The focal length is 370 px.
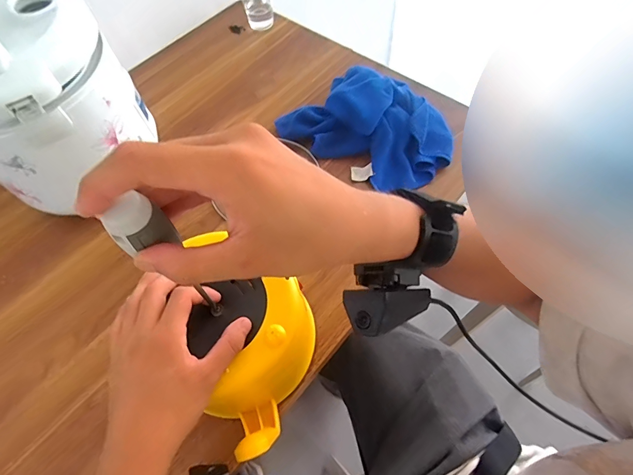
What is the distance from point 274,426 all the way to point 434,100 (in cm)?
54.6

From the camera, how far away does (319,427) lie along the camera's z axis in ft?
3.503

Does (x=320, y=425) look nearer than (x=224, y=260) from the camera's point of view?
No

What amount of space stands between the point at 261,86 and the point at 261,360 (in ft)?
1.715

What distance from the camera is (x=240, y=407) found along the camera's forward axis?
37.4 centimetres

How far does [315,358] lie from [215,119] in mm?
456

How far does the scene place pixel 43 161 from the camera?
0.416m

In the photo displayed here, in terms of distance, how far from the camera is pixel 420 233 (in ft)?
0.728

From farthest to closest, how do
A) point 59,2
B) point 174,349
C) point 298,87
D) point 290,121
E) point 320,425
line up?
point 320,425
point 298,87
point 290,121
point 59,2
point 174,349

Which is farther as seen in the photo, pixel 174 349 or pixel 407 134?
pixel 407 134

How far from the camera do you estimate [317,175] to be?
0.192 metres

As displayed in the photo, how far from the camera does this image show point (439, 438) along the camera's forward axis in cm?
48.0

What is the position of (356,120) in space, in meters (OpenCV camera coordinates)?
(0.059, -0.172, 0.543)

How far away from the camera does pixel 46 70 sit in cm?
36.3

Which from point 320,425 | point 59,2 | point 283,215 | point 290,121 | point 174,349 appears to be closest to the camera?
point 283,215

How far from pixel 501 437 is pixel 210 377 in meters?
0.433

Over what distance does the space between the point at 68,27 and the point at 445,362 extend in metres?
0.627

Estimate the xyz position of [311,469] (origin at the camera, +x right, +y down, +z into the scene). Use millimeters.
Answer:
(-13, 615, 981)

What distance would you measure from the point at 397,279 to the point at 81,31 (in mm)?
428

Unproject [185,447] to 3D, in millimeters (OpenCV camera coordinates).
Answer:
(-136, 218, 384)

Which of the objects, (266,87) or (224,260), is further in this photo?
(266,87)

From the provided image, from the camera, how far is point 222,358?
293 millimetres

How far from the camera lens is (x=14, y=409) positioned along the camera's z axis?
417mm
